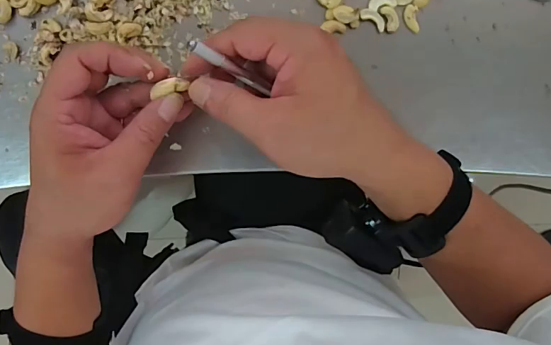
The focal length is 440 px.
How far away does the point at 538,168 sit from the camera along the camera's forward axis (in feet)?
1.23

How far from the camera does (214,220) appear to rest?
44.4cm

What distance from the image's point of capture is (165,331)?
0.942ft

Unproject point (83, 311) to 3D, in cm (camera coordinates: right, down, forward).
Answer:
(-14.0, 9.8, 28.3)

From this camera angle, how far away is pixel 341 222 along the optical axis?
0.32m

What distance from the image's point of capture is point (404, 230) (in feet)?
0.94

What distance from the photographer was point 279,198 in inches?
17.87

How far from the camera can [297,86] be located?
0.777ft

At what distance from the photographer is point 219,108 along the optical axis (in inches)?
10.06

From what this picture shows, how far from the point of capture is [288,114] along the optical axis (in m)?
0.24
